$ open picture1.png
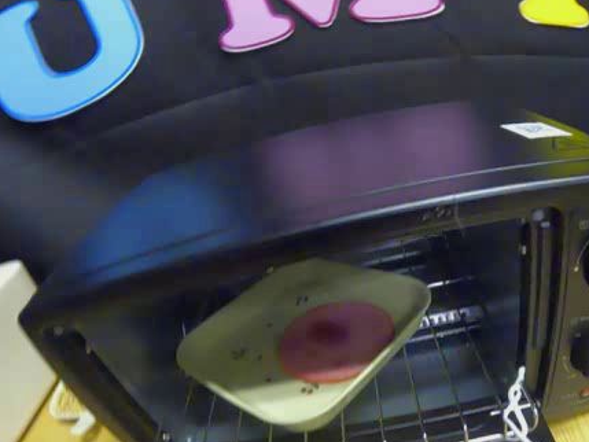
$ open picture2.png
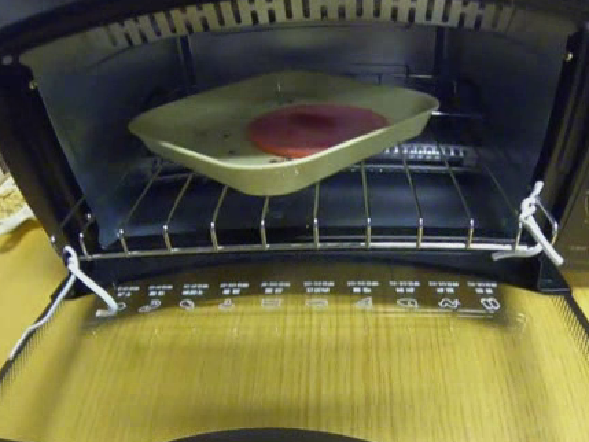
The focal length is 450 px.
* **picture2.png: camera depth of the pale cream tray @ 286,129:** 9 inches
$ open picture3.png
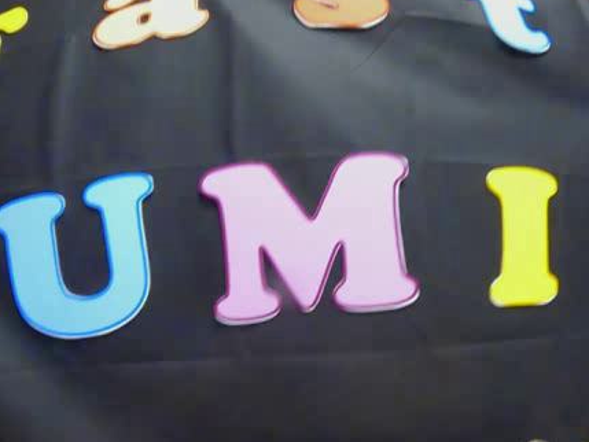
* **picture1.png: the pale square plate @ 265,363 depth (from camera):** 9 inches
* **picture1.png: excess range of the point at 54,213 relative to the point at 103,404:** 20 inches
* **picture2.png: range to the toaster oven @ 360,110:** 10 inches
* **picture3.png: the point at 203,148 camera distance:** 31 inches
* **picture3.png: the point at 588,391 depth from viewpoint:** 30 inches
